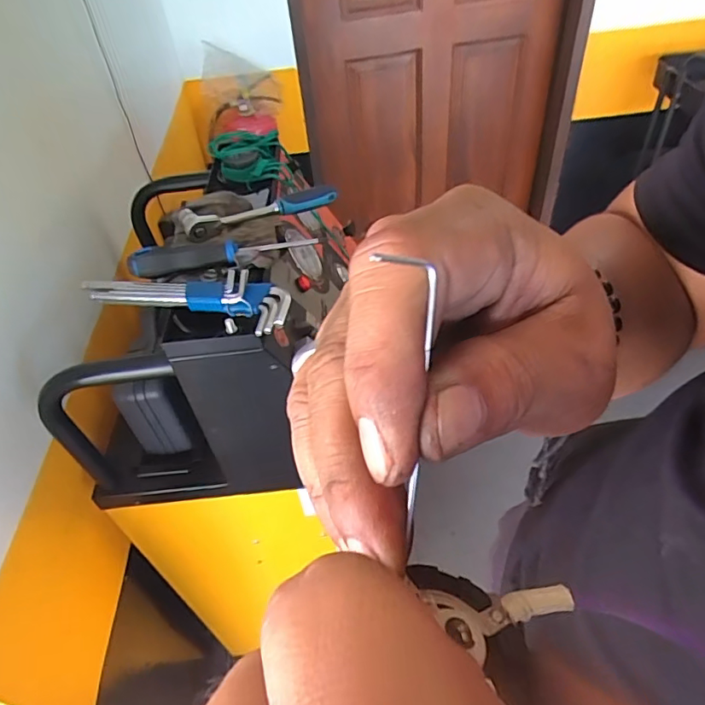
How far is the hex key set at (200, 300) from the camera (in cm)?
51.2
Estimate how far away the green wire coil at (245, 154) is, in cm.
73.7
